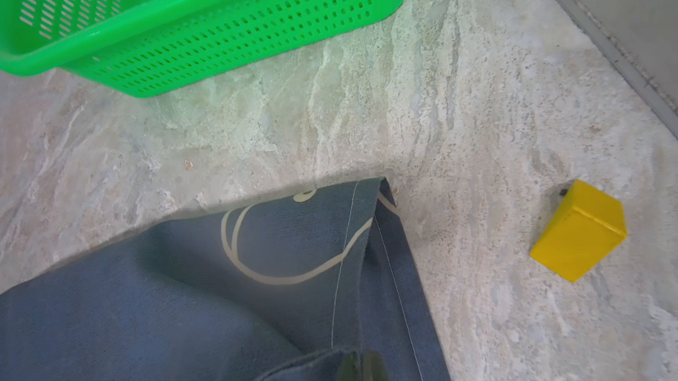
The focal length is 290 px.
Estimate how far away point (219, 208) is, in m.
0.26
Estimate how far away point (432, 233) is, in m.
0.21
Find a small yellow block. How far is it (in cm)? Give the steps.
Location: (582, 233)
Edge pixels: (559, 274), (608, 195)
Apparent span = √((608 - 559)² + (274 - 195)²) = 93 px
Real span ≈ 5.6 cm
Distance from the camera = focal length × real span / apparent span = 290 × 5.6 / 93 = 17.5 cm
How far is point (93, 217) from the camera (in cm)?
29.2
